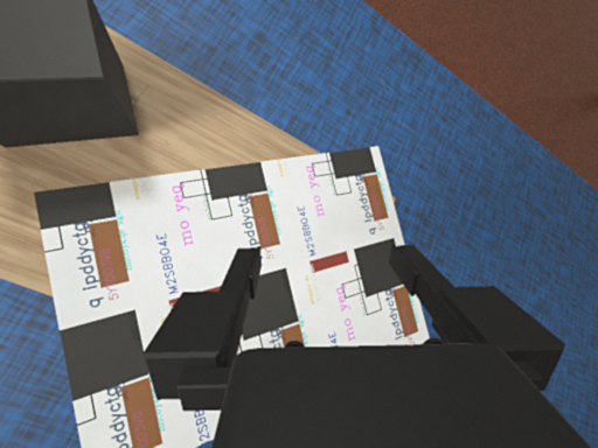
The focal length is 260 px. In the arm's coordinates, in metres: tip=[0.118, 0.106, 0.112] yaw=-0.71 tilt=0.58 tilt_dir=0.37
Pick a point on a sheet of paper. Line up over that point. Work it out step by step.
Sheet of paper: pixel (192, 245)
Spot straight below the gripper: (281, 256)
Gap right in the picture ≈ -0.074 m
Gap up in the picture ≈ 0.010 m
Picture right, in the arm's axes = (cos(yaw), sin(yaw)) = (cos(-0.71), sin(-0.71)) = (0.758, -0.652)
Picture up, in the arm's axes = (-sin(yaw), cos(yaw)) = (0.652, 0.758)
Move = gap right × picture right + gap up × picture up = -0.074 × (0.758, -0.652) + 0.010 × (0.652, 0.758) = (-0.050, 0.056) m
Target = tip + move = (0.118, 0.106) + (-0.050, 0.056) = (0.068, 0.162) m
Distance to move = √((-0.050)² + 0.056²) = 0.075 m
Already lined up (within 0.02 m)? 0.075 ≥ 0.02, so no
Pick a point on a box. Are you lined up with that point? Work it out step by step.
Box: pixel (60, 75)
Spot straight below the gripper: (281, 256)
Gap right in the picture ≈ -0.137 m
Gap up in the picture ≈ 0.096 m
Picture right, in the arm's axes = (cos(yaw), sin(yaw)) = (cos(-0.71), sin(-0.71)) = (0.758, -0.652)
Picture up, in the arm's axes = (-sin(yaw), cos(yaw)) = (0.652, 0.758)
Move = gap right × picture right + gap up × picture up = -0.137 × (0.758, -0.652) + 0.096 × (0.652, 0.758) = (-0.041, 0.162) m
Target = tip + move = (0.118, 0.106) + (-0.041, 0.162) = (0.077, 0.268) m
Distance to move = √((-0.041)² + 0.162²) = 0.167 m
Lined up (within 0.02 m)? 0.167 ≥ 0.02, so no
